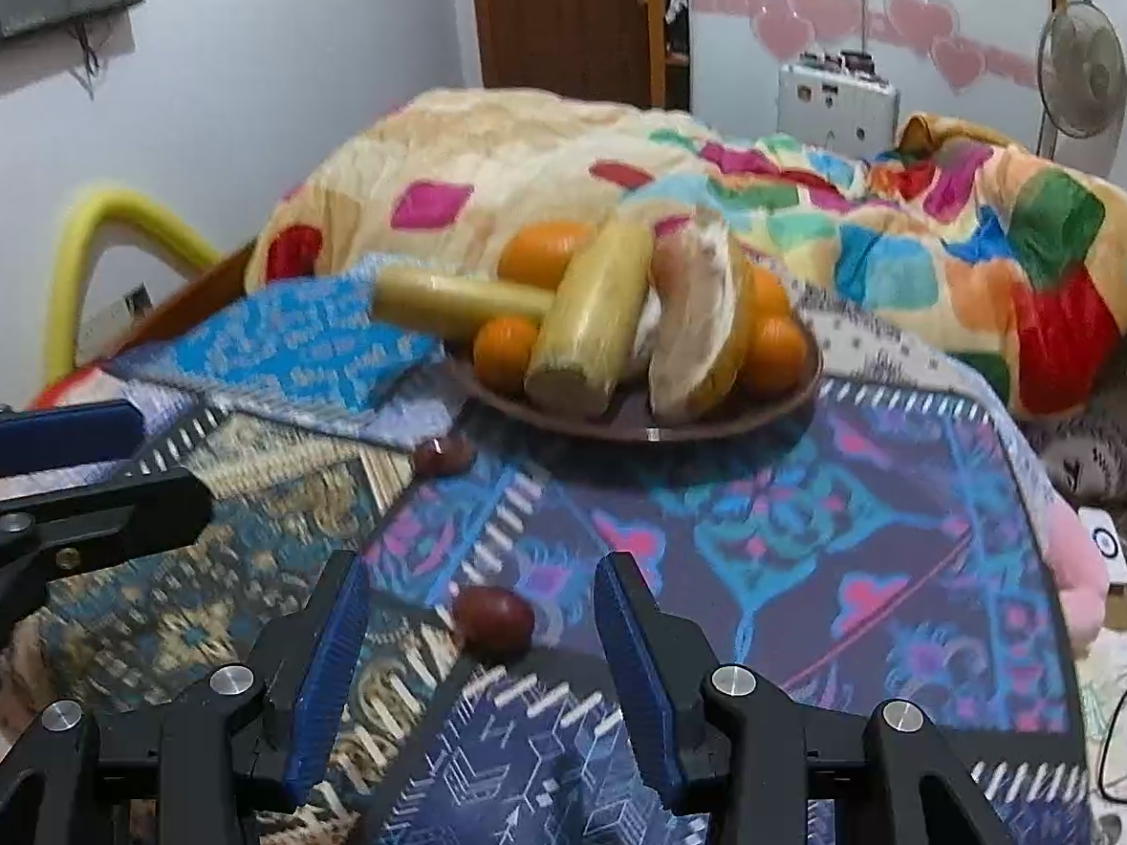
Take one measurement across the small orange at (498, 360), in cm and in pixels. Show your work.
True size ≈ 3.4 cm
Edges: (491, 390), (511, 316)
Size in pixels = √((511 − 491)² + (390 − 316)²) = 77 px
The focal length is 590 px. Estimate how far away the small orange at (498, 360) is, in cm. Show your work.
Distance = focal length × true size / size in pixels = 590 × 3.4 / 77 = 26.1 cm
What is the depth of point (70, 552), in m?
0.096
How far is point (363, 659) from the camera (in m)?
0.175
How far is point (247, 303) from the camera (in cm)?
43.0
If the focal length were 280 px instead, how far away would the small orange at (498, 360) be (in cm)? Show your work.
Distance = focal length × true size / size in pixels = 280 × 3.4 / 77 = 12.4 cm
